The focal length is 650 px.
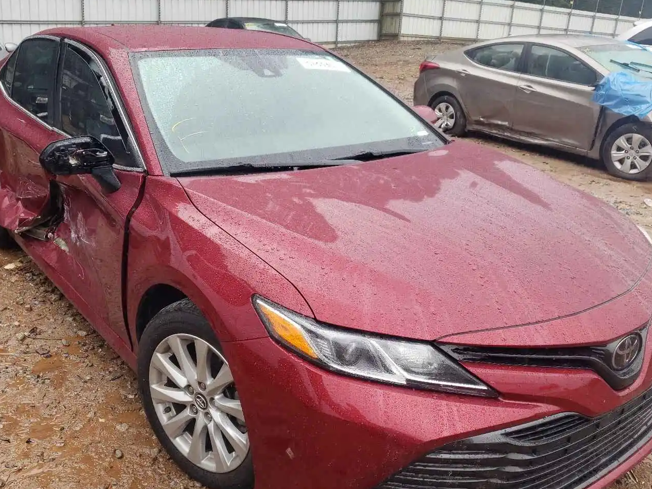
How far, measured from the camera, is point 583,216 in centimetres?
265

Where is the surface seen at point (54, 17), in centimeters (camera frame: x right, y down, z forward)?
(-822, -686, 1928)

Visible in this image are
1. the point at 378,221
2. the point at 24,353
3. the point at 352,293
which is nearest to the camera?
the point at 352,293

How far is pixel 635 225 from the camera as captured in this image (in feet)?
9.28

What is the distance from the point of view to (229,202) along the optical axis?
2303mm

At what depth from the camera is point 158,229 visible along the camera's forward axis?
2328 mm

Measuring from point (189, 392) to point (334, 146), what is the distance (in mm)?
1266

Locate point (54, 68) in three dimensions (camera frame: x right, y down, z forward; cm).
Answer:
(-142, -92, 334)

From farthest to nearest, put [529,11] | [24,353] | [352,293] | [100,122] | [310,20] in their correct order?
[529,11], [310,20], [24,353], [100,122], [352,293]

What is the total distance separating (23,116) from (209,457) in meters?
2.35

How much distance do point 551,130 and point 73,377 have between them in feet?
21.5

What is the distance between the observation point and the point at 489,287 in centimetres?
197

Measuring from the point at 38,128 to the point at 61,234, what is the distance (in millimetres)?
614

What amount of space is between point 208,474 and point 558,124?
22.2ft

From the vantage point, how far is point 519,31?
29.6 meters

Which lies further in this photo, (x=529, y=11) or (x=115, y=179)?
(x=529, y=11)

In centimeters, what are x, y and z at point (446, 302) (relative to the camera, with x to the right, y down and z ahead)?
(35, 17, 189)

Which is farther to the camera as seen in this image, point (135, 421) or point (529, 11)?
point (529, 11)

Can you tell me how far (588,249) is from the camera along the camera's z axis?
2335 mm

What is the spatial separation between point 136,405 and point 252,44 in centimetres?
186

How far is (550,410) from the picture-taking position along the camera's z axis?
1832 mm

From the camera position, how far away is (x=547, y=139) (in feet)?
26.3

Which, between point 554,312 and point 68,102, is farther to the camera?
point 68,102
